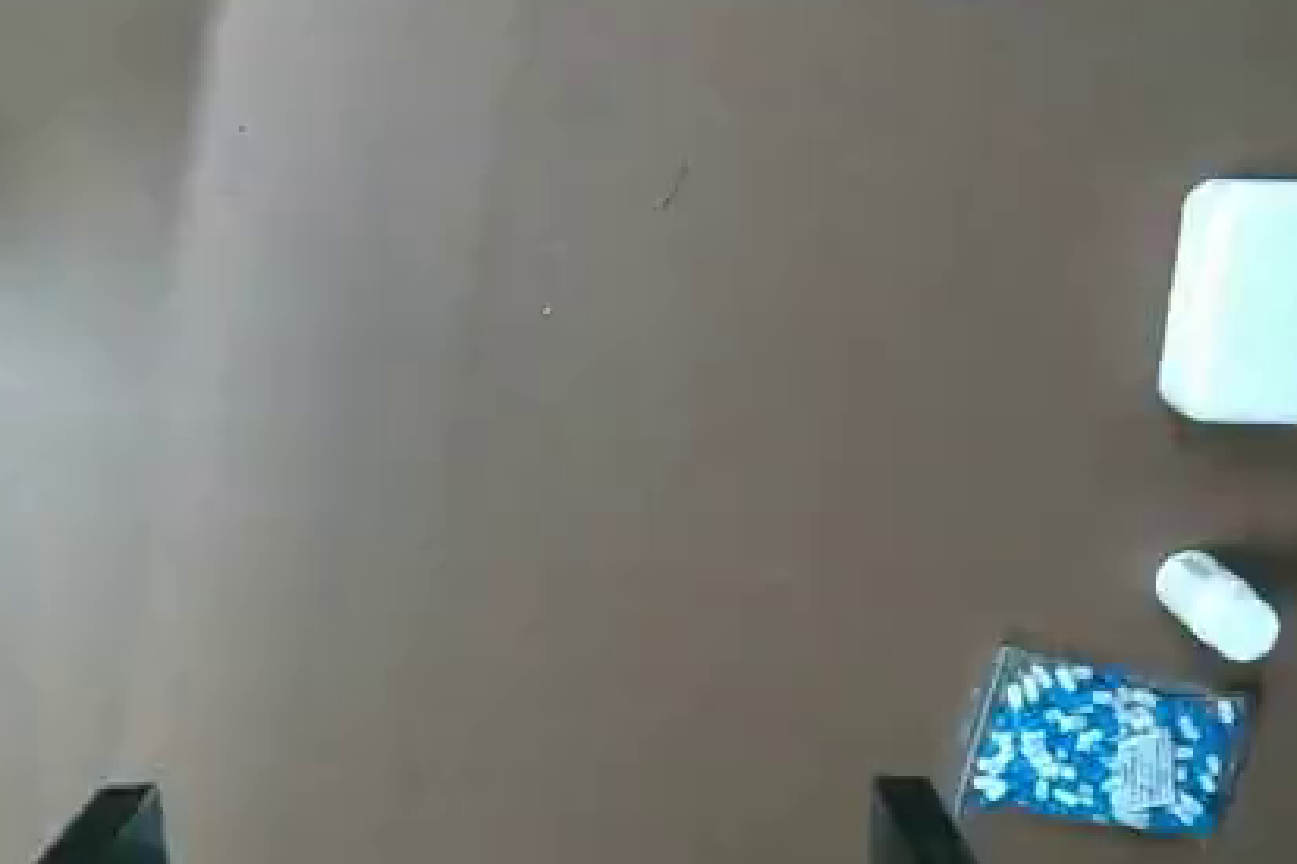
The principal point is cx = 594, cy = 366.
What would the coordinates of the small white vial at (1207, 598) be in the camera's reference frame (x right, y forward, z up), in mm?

(284, 561, -108)

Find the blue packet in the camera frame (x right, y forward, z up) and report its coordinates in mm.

(240, 605, -187)

